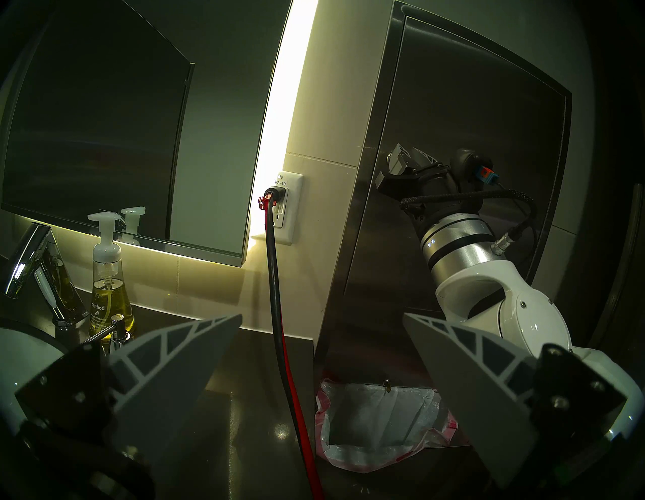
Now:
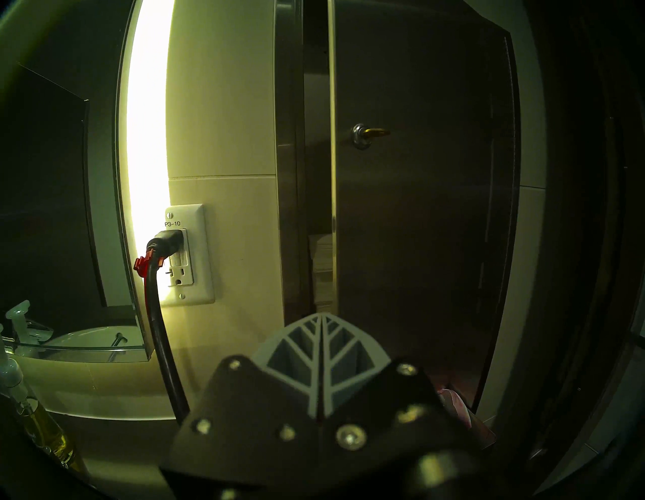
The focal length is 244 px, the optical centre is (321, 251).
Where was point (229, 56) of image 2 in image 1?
[346, 76]
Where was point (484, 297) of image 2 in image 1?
hidden
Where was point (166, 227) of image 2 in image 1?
[276, 184]
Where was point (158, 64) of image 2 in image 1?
[295, 69]
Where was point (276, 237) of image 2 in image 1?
[346, 211]
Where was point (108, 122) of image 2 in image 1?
[261, 104]
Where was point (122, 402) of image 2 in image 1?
[194, 303]
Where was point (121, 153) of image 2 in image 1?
[264, 127]
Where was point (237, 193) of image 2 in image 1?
[328, 174]
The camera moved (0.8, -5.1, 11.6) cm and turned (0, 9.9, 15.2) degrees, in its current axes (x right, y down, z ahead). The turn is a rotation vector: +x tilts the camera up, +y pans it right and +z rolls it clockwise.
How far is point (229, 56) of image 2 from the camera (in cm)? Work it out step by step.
In image 1: (346, 76)
Lens distortion: too large to triangulate
Depth by eye ≈ 24.6 cm
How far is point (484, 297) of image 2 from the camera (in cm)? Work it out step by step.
In image 1: hidden, so can't triangulate
Depth by eye ≈ 43.1 cm
